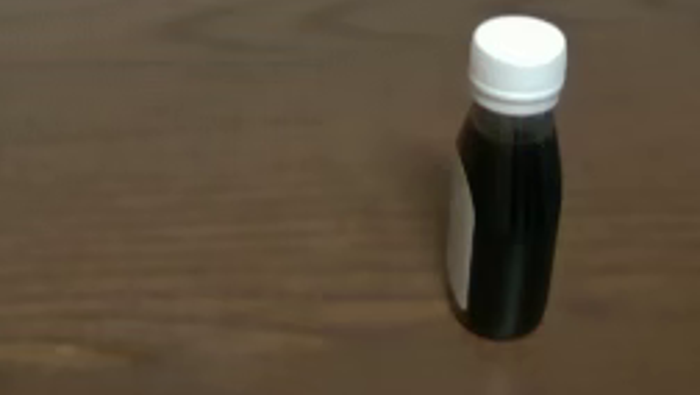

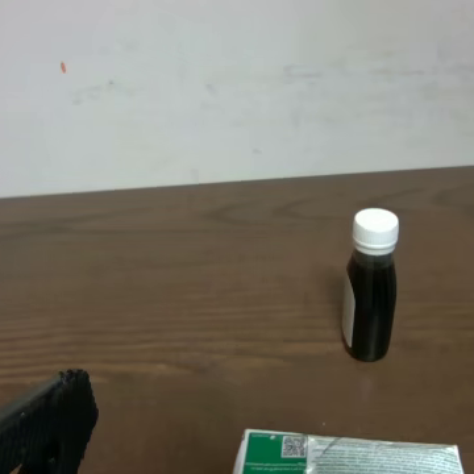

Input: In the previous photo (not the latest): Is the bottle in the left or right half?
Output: right
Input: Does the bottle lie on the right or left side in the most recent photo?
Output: right
